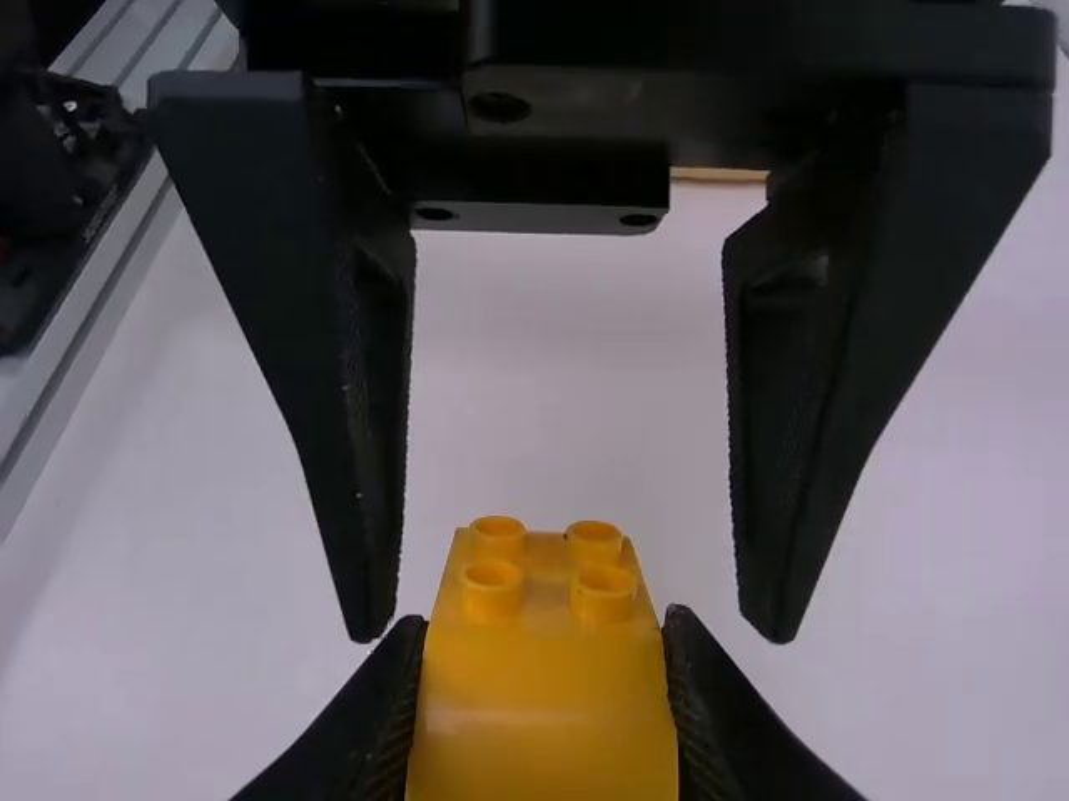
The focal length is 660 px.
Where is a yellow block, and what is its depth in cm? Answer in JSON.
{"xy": [543, 688], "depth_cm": 8.1}
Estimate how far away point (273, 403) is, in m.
0.354
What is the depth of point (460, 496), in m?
0.322
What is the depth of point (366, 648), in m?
0.283
